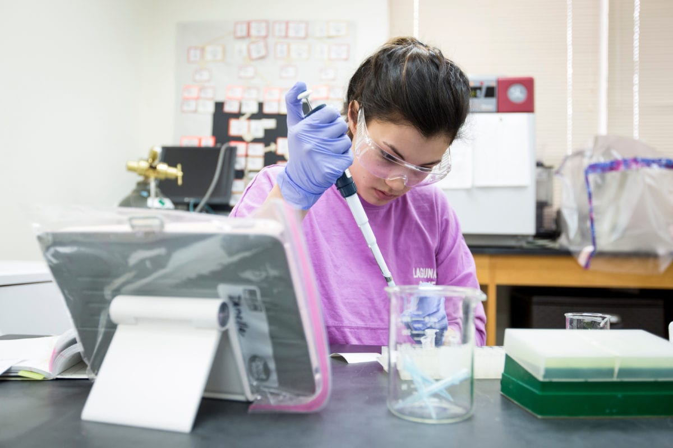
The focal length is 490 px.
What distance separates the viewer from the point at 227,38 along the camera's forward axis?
8.68 feet

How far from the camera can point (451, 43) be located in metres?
2.69

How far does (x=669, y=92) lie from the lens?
104 inches

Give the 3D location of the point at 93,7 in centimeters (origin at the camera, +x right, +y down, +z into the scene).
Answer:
(-109, -98, 221)

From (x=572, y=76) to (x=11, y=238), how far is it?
9.06ft

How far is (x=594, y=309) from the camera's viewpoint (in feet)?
6.65

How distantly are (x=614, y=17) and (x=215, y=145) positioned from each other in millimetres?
2254

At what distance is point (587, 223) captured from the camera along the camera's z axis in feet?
7.01

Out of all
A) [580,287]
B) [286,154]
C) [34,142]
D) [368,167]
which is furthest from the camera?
[286,154]

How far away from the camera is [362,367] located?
724 mm

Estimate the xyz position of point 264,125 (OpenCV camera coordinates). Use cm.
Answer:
(-38, -53, 262)

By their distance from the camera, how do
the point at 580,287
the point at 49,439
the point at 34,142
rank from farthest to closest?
the point at 580,287
the point at 34,142
the point at 49,439

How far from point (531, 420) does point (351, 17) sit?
2.46m

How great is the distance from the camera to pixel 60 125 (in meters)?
1.96

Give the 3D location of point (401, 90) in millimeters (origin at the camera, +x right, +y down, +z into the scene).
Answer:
(135, -278, 1020)

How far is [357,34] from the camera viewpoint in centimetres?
260

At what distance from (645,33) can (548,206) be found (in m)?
1.15

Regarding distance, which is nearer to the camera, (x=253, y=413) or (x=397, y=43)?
(x=253, y=413)

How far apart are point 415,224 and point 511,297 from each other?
59.4 inches

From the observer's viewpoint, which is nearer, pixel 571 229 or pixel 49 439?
pixel 49 439

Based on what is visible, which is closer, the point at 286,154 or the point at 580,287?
the point at 580,287

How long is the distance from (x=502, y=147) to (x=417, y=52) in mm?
1202

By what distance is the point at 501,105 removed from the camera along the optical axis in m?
2.15
